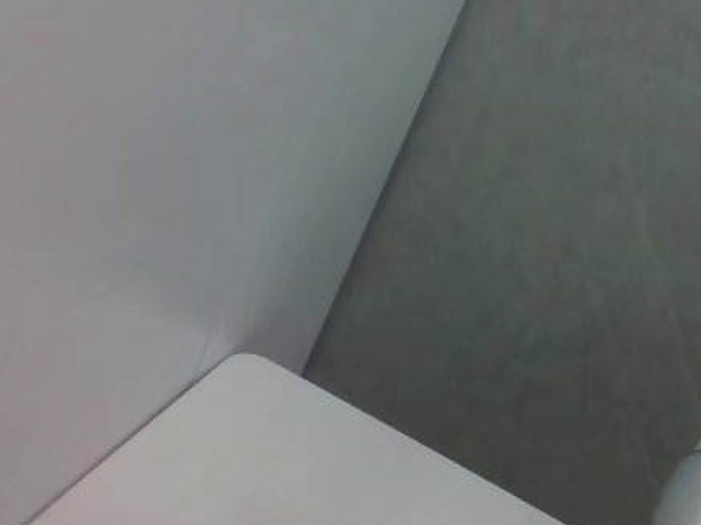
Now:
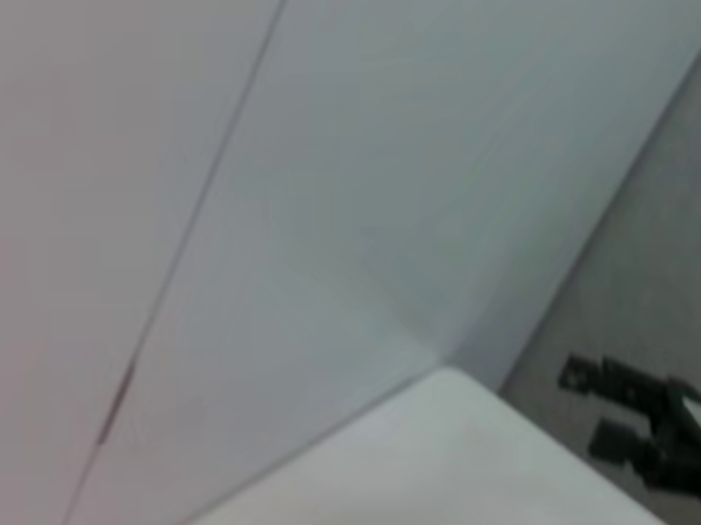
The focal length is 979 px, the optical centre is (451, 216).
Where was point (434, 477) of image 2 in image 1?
[229, 482]
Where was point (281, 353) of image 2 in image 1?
[17, 406]
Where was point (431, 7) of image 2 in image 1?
[119, 19]
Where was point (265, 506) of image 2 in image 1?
out of view
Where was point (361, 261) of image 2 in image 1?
[100, 289]
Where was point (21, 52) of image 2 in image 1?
out of view
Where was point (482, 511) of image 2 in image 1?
[283, 508]
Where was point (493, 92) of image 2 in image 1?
[228, 85]
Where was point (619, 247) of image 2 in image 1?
[414, 195]
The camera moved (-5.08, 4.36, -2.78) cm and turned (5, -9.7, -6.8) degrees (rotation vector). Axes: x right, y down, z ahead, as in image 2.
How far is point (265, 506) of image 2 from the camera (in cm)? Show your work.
In image 1: out of view, so can't triangulate
Estimated depth ≈ 62.0 cm
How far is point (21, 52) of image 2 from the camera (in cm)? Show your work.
In image 1: out of view, so can't triangulate
Estimated depth ≈ 28.5 cm
